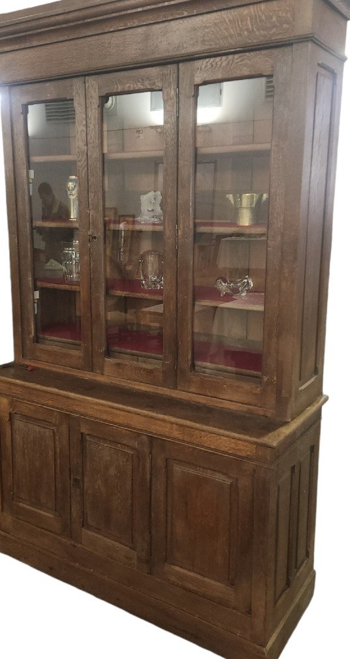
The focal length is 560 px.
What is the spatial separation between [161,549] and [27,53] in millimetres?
2299

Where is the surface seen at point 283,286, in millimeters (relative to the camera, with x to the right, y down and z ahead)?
(401, -162, 2092)

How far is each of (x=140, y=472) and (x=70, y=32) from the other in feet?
6.29

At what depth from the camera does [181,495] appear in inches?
92.3

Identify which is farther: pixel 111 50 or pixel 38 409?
pixel 38 409

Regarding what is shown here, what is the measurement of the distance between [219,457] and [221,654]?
838 mm

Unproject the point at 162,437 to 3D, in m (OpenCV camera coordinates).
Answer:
(-0.05, 0.44, 2.33)

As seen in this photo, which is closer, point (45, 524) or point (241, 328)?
point (241, 328)

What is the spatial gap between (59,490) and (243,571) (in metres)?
0.99

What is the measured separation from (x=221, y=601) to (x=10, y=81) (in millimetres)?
2495

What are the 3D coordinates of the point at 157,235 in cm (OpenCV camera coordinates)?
(-8, -41, 246)

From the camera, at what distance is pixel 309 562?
2.66 metres

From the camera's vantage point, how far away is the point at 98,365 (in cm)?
266

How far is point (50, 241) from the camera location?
9.16 ft

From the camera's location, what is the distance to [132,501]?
2507 millimetres

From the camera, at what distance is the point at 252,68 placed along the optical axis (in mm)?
2025

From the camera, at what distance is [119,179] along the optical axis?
2.49 m

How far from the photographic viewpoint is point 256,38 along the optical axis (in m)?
1.98

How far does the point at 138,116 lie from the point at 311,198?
84 cm

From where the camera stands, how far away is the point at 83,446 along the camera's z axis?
2.62m

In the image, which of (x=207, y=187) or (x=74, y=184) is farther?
(x=74, y=184)
